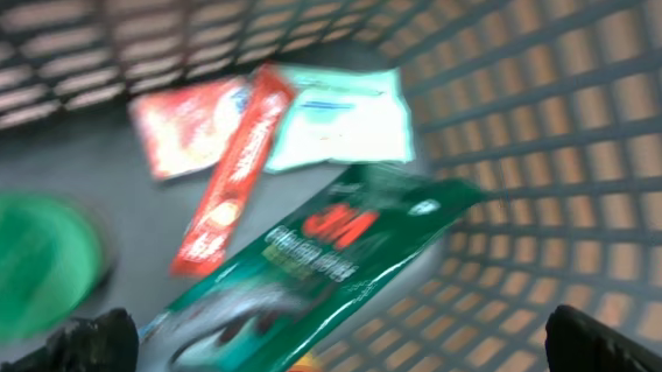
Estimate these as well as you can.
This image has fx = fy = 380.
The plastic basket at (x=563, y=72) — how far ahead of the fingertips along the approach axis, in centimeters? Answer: approx. 17.1cm
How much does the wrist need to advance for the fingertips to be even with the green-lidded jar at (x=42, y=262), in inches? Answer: approx. 2.7in
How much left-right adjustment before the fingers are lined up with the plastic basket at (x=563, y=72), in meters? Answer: right by 0.132m
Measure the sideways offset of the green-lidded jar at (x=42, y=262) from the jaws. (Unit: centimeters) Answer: left by 13.9cm
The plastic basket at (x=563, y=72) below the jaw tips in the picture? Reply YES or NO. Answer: NO
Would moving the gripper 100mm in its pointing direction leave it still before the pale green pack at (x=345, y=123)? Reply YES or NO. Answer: YES
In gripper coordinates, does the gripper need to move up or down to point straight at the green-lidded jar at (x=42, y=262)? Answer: down
